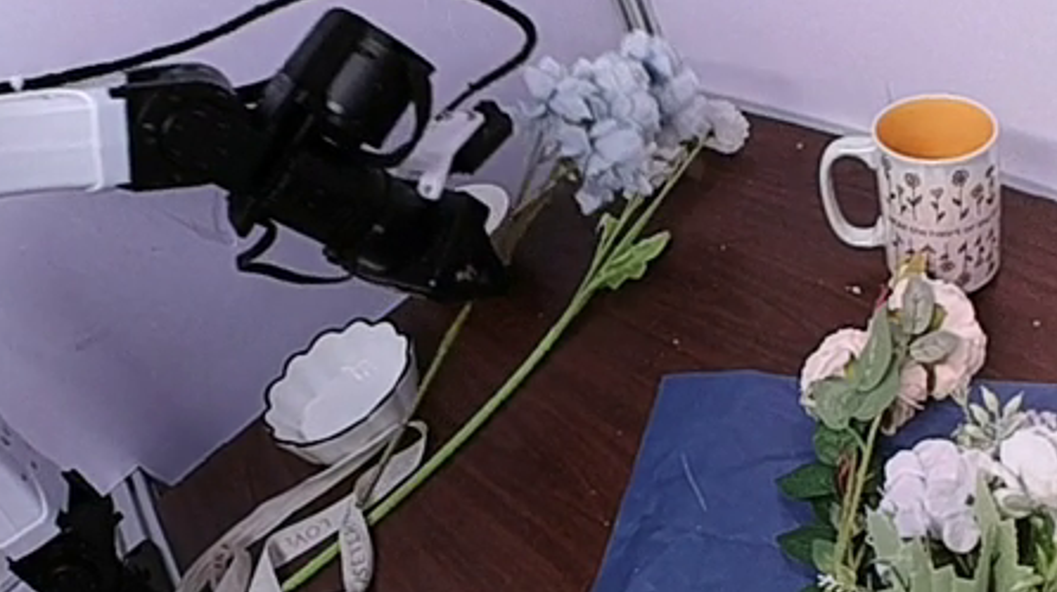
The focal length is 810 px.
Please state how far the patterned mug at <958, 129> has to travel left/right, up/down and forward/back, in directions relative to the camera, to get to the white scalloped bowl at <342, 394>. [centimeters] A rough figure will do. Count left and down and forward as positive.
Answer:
[44, 18, 19]
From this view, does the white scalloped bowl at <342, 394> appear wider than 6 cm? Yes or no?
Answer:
yes
